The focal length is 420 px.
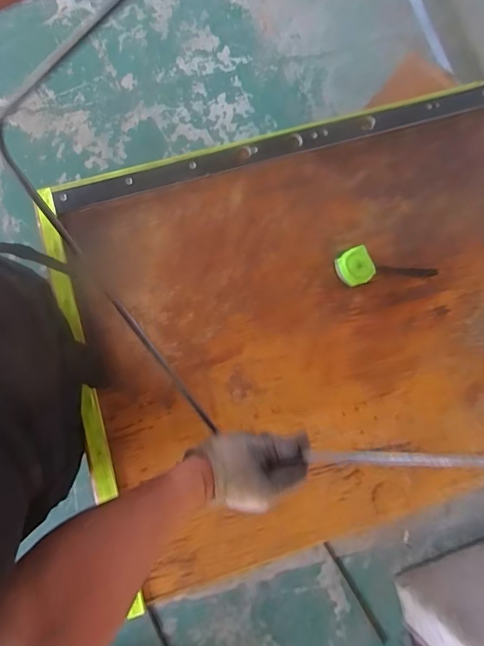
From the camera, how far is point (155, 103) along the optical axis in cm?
147.6

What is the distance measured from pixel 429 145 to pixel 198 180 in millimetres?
448

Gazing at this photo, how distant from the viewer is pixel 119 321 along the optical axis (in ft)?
2.27

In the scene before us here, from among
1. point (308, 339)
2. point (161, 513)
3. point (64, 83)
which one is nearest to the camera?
point (161, 513)

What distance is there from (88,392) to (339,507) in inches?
16.26

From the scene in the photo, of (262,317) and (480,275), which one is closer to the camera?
(262,317)

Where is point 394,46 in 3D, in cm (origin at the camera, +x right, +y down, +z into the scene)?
(60.9, -111.7, 165.4)

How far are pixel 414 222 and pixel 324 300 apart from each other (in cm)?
22.7

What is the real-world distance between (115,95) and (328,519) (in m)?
1.47

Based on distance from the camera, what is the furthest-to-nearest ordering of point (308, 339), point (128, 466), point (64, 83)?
point (64, 83)
point (308, 339)
point (128, 466)

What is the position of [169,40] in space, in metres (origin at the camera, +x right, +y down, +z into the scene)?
(-0.280, -1.138, 1.485)

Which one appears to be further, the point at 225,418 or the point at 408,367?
the point at 408,367

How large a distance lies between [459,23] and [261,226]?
69.10 inches

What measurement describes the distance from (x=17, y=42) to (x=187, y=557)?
1.77m

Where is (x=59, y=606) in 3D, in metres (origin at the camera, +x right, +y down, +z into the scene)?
(-0.169, 0.243, 0.419)

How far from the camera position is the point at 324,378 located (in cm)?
77.2

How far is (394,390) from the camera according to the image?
0.80 metres

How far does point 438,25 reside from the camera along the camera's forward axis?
1737 mm

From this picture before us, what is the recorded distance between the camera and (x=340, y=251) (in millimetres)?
785

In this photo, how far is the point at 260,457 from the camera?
59.4 centimetres

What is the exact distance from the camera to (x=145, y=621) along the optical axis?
1.50 meters

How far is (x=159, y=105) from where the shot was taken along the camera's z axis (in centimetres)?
148.0

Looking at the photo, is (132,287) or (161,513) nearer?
(161,513)
